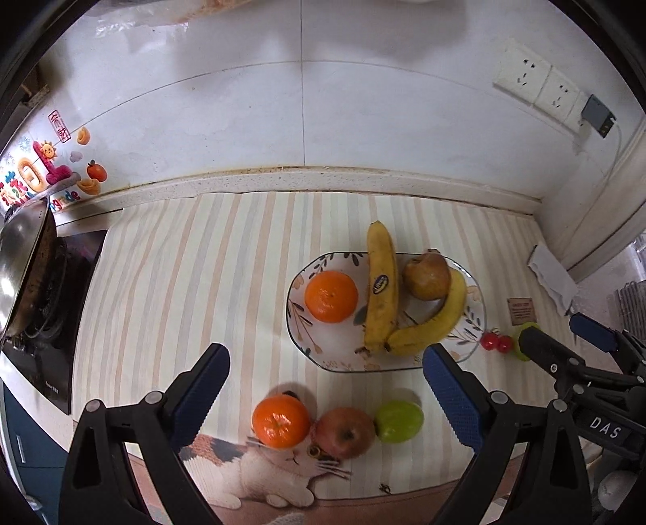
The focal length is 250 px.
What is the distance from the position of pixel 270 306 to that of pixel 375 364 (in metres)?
0.16

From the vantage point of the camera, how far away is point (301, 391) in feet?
0.92

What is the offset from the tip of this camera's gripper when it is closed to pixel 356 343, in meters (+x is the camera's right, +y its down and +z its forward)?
(0.040, 0.052, 0.173)

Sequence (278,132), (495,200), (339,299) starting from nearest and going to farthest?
1. (339,299)
2. (278,132)
3. (495,200)

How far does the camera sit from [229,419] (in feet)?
0.85

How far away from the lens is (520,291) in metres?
0.35

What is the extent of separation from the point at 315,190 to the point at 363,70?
231mm

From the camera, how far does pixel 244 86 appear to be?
0.25m

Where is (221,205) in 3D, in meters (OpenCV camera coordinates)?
(-0.186, -0.124, 0.407)

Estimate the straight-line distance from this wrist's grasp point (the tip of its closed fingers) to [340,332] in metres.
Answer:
0.18

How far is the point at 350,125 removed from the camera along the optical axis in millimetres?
316

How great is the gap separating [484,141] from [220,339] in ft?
1.69

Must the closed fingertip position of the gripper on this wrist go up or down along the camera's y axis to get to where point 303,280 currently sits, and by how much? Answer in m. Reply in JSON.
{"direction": "up", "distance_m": 0.027}

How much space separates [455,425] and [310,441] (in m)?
0.24

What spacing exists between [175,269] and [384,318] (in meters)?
0.32

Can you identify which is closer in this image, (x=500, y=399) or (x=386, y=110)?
(x=500, y=399)

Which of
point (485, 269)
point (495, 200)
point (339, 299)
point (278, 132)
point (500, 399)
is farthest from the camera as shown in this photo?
point (495, 200)

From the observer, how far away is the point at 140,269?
346mm

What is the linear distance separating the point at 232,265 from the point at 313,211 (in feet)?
0.52

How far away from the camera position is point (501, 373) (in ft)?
0.94

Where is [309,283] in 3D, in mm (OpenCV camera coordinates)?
(-18, 10, 296)

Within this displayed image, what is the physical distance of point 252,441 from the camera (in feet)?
0.81

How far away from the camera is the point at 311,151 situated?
363 mm

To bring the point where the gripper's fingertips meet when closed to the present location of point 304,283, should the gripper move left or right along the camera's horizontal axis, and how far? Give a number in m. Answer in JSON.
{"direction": "left", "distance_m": 0.027}

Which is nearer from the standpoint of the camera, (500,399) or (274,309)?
(500,399)

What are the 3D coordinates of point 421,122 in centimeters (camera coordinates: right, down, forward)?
(14.4, -22.7, 30.0)

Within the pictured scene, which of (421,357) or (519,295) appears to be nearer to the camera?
(421,357)
